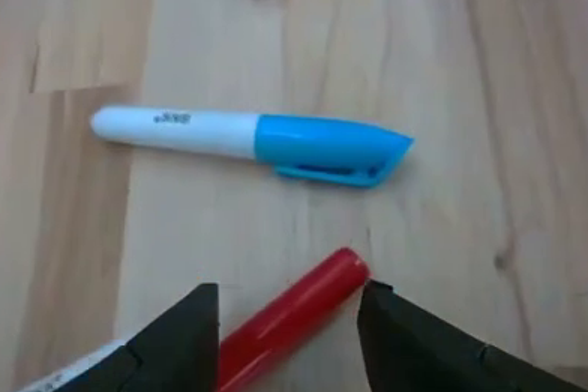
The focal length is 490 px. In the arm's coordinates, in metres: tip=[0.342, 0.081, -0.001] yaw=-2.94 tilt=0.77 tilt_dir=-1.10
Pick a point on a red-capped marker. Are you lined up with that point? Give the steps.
Red-capped marker: pixel (290, 316)
Going straight down, the gripper lands at: (296, 313)
Error right in the picture ≈ -0.001 m
Error up in the picture ≈ -0.001 m
Picture right, in the arm's axes = (cos(yaw), sin(yaw)) = (cos(-2.94), sin(-2.94)) = (-0.980, -0.200)
Picture up, in the arm's axes = (-sin(yaw), cos(yaw)) = (0.200, -0.980)
Move = error right × picture right + error up × picture up = -0.001 × (-0.980, -0.200) + (-0.001) × (0.200, -0.980) = (0.001, 0.001) m
Target = tip + move = (0.342, 0.081) + (0.001, 0.001) = (0.343, 0.082) m
Length of the move = √(0.001² + 0.001²) = 0.001 m
Lined up (within 0.02 m)? 0.001 < 0.02, so yes
